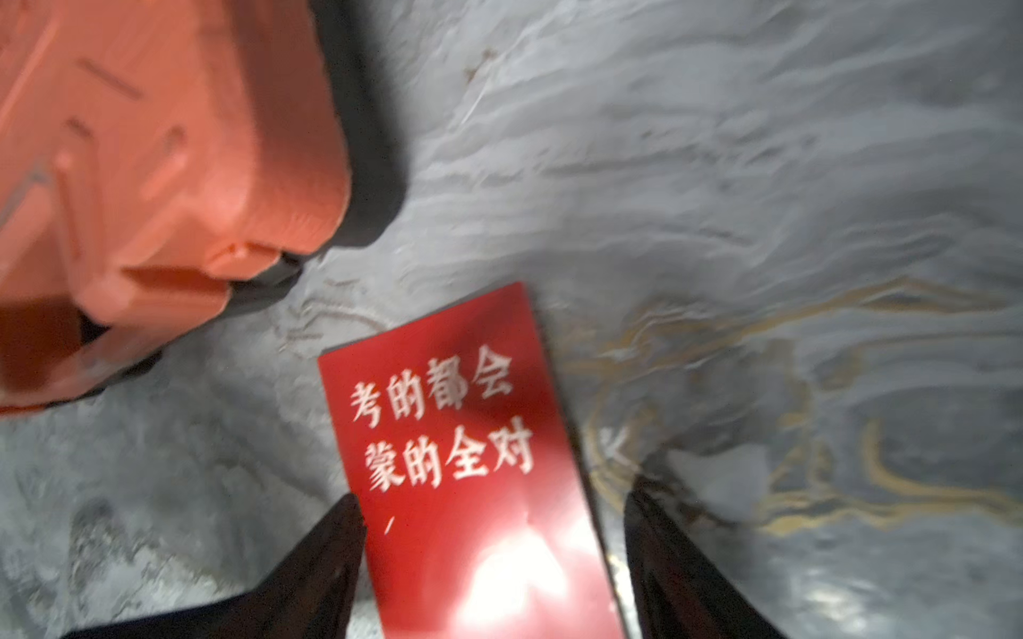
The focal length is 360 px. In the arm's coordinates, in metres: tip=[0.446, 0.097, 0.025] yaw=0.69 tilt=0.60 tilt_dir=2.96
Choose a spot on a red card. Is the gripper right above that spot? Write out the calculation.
Red card: at (485, 555)
Where the gripper would land: (519, 488)
Gap right in the image ≈ -0.012 m
Gap up in the image ≈ -0.024 m
Image right, in the arm's axes = (cos(yaw), sin(yaw)) = (cos(0.69), sin(0.69)) = (0.771, 0.637)
Image up, in the arm's axes = (-sin(yaw), cos(yaw)) = (-0.637, 0.771)
Move = gap right · image right + gap up · image up = -0.012 · (0.771, 0.637) + (-0.024) · (-0.637, 0.771) = (0.006, -0.026) m
Goal = tip + move = (0.446, 0.097) + (0.006, -0.026) = (0.452, 0.071) m
Distance to move = √(0.006² + (-0.026)²) = 0.027 m
Lined up (within 0.02 m)? 0.027 ≥ 0.02, so no
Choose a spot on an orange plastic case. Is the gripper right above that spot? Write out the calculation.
Orange plastic case: at (176, 158)
Where the gripper would land: (519, 488)
Gap right in the image ≈ -0.059 m
Gap up in the image ≈ 0.082 m
Image right, in the arm's axes = (cos(yaw), sin(yaw)) = (cos(0.69), sin(0.69)) = (0.771, 0.637)
Image up, in the arm's axes = (-sin(yaw), cos(yaw)) = (-0.637, 0.771)
Move = gap right · image right + gap up · image up = -0.059 · (0.771, 0.637) + 0.082 · (-0.637, 0.771) = (-0.098, 0.026) m
Goal = tip + move = (0.446, 0.097) + (-0.098, 0.026) = (0.348, 0.123) m
Distance to move = √((-0.098)² + 0.026²) = 0.101 m
Lined up (within 0.02 m)? 0.101 ≥ 0.02, so no
